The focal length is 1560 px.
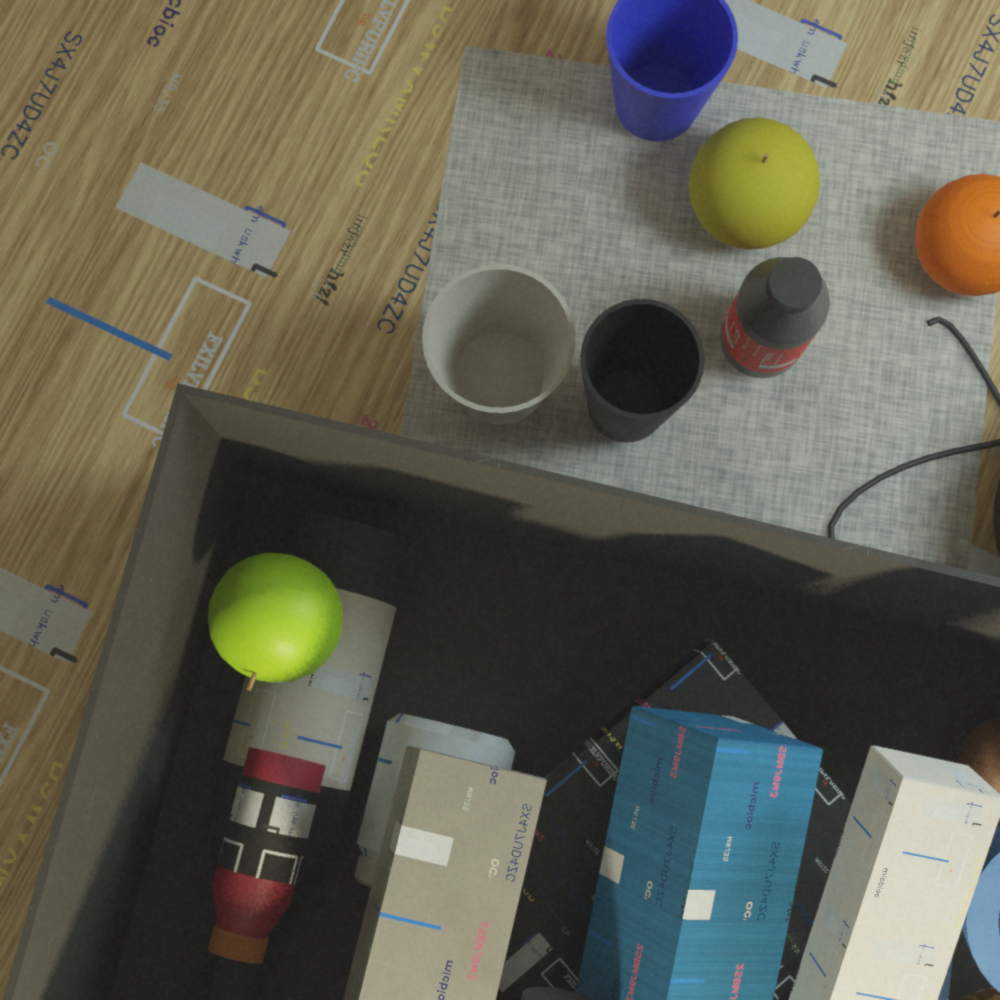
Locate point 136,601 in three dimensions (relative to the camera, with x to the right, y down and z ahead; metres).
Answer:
(-0.180, 0.050, 0.776)

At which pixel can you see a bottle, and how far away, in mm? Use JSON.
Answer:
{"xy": [262, 851], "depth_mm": 830}

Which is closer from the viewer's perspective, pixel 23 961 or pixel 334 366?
pixel 23 961

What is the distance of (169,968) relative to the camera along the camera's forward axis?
93.5 cm

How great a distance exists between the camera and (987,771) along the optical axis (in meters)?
0.906

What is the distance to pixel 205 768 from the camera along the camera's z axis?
95.5cm

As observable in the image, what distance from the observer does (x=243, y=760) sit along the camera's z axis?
2.913 ft

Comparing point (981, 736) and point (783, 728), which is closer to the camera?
point (783, 728)

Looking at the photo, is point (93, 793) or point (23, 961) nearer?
point (23, 961)

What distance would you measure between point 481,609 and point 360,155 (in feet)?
1.012

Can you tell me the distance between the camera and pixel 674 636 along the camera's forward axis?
968 mm

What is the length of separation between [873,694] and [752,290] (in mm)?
260

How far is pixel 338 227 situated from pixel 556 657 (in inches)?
12.27

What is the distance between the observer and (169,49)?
1.036 meters

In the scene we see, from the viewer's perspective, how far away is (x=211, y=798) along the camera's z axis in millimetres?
952

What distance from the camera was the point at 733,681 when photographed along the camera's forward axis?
858 millimetres

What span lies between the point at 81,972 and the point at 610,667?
35.2cm

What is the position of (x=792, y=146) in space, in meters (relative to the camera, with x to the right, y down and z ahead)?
(0.178, -0.215, 0.950)
